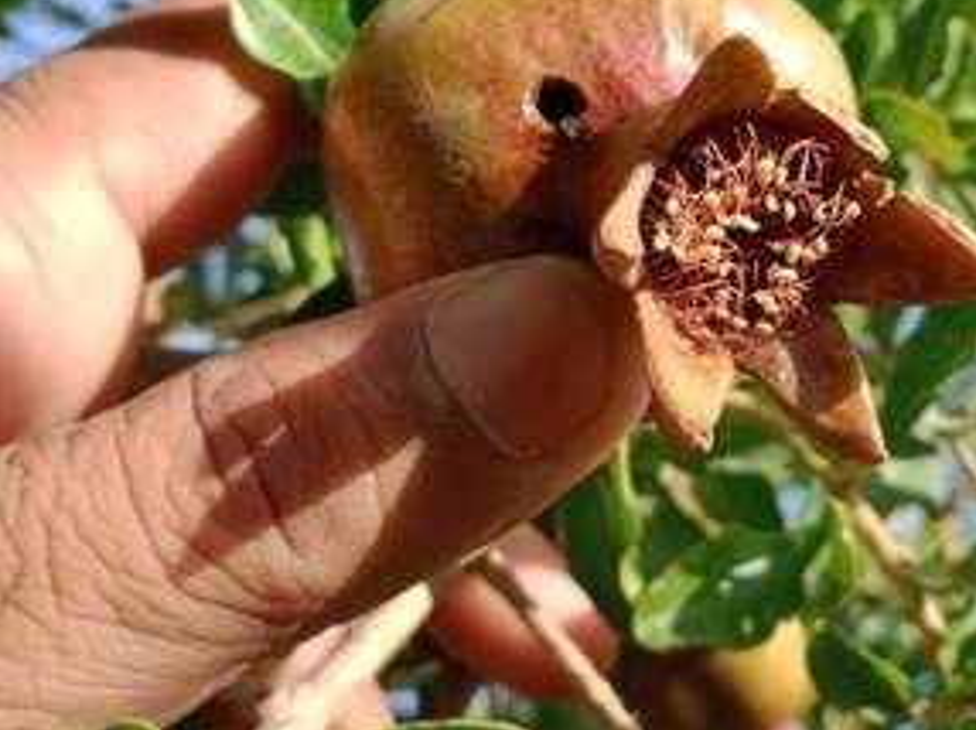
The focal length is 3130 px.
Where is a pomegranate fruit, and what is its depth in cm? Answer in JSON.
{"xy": [639, 158], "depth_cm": 28.7}
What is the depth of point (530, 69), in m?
0.30
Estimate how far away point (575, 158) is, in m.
0.30
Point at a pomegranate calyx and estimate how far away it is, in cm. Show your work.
Position in the image: (769, 250)
Endpoints: (670, 104), (882, 455)
Size in pixels = sqrt((882 - 670)^2 + (455 - 104)^2) = 410 px
True size: about 3.9 cm
Distance from the camera = focal length * true size / size in pixels = 3130 * 3.9 / 410 = 29.8 cm
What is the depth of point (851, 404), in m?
0.30
